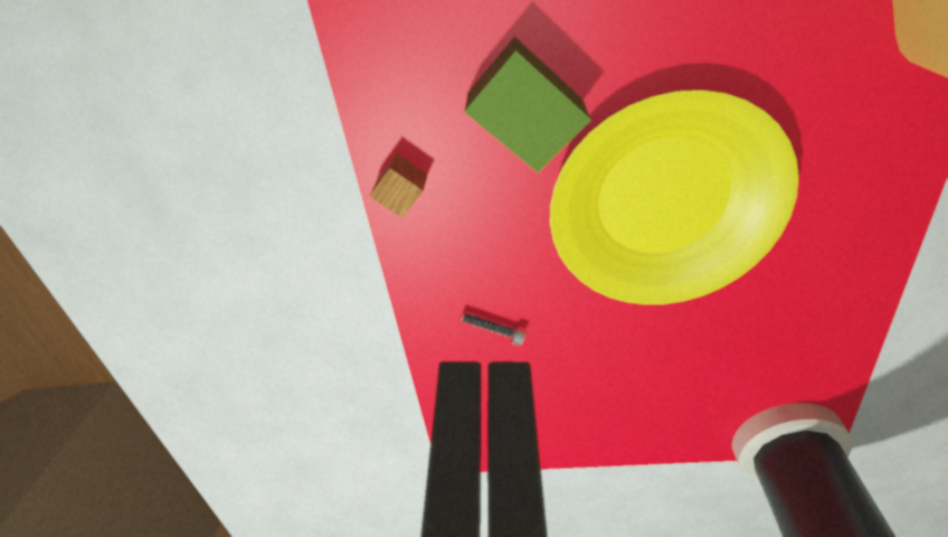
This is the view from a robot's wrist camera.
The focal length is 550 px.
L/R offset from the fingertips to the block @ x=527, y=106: 2 cm right
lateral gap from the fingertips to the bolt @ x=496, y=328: 1 cm right
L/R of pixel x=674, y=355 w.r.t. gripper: right
